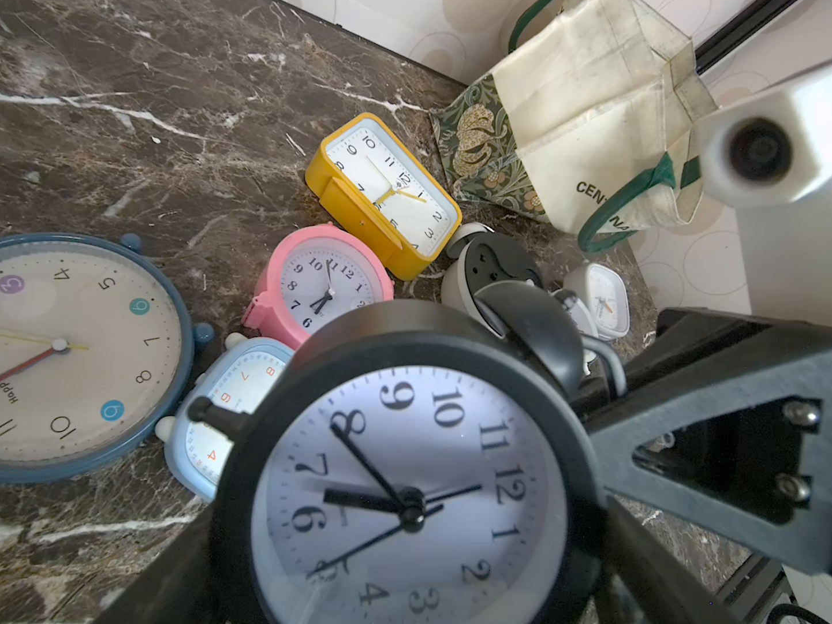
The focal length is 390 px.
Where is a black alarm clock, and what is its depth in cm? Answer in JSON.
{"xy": [413, 495], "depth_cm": 8.1}
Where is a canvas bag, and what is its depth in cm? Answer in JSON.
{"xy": [581, 103], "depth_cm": 41.8}
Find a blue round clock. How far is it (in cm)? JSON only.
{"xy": [29, 356], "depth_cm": 20.0}
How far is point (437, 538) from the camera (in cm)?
8.3
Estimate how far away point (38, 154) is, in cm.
26.1
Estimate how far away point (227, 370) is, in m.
0.236
